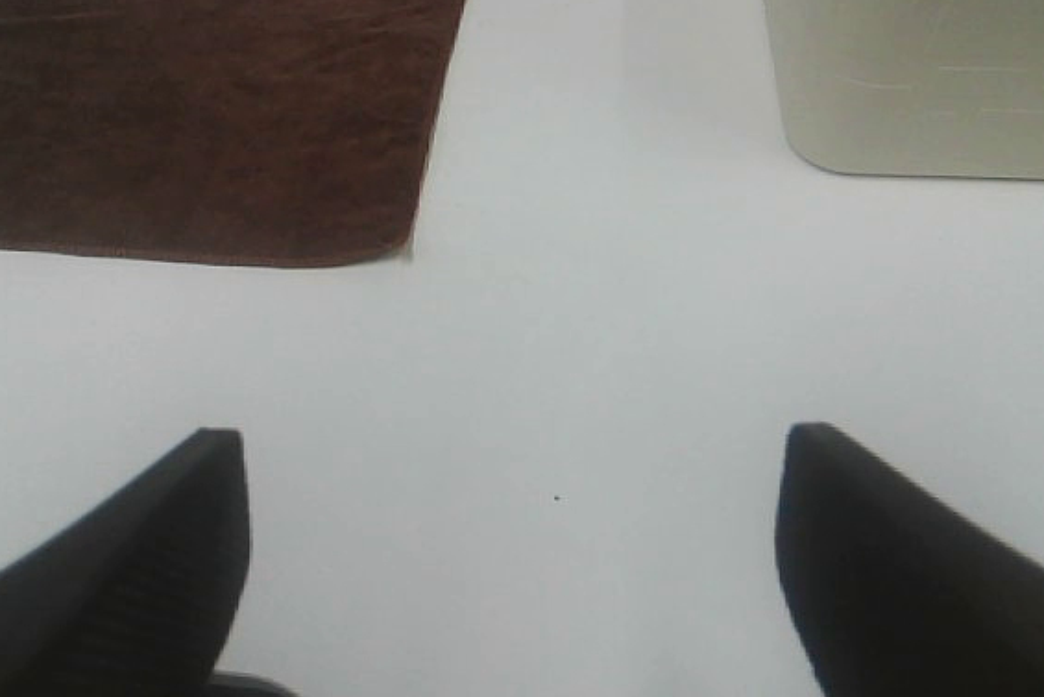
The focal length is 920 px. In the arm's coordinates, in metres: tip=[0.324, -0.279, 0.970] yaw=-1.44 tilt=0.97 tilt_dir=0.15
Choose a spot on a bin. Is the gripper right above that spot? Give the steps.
Bin: at (926, 8)
Spot straight below the gripper: below the picture
Offset right in the picture ~ 0.173 m
Offset up in the picture ~ 0.259 m
Picture right, in the arm's axes = (cos(yaw), sin(yaw)) = (cos(-1.44), sin(-1.44)) = (0.130, -0.991)
Picture up, in the arm's axes = (-sin(yaw), cos(yaw)) = (0.991, 0.130)
Move = offset right * picture right + offset up * picture up = 0.173 * (0.130, -0.991) + 0.259 * (0.991, 0.130) = (0.279, -0.138) m
Target = tip + move = (0.324, -0.279) + (0.279, -0.138) = (0.603, -0.417) m
Length of the move = sqrt(0.279**2 + (-0.138)**2) = 0.311 m
Lined up (within 0.02 m)? 0.311 >= 0.02, so no
